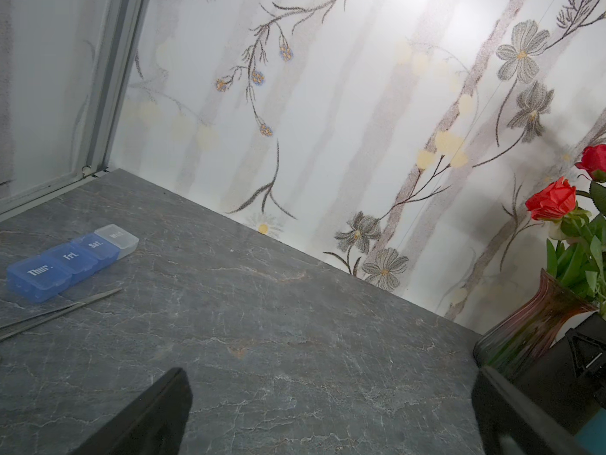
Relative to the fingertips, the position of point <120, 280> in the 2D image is higher.
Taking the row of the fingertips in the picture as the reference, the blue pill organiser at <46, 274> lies above it.
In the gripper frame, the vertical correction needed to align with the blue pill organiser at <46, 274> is 7.3 cm down.
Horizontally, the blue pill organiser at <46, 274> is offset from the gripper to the left.
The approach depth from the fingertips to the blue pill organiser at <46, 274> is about 15.1 cm.
